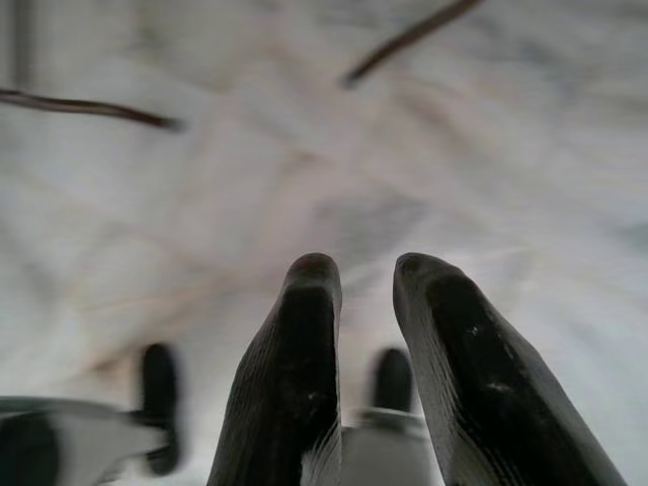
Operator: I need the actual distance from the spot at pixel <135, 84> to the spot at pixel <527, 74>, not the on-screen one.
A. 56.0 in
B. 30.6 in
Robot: B. 30.6 in
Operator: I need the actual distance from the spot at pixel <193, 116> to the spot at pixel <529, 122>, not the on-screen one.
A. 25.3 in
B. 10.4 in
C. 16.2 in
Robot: A. 25.3 in
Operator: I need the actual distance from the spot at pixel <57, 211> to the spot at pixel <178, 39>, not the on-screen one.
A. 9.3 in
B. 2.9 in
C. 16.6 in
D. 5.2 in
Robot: C. 16.6 in
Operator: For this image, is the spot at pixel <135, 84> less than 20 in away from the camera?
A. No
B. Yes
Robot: A. No
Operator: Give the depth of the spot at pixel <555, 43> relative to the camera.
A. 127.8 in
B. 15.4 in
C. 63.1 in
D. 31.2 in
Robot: D. 31.2 in
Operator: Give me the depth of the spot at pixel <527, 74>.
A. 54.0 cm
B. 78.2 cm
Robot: B. 78.2 cm
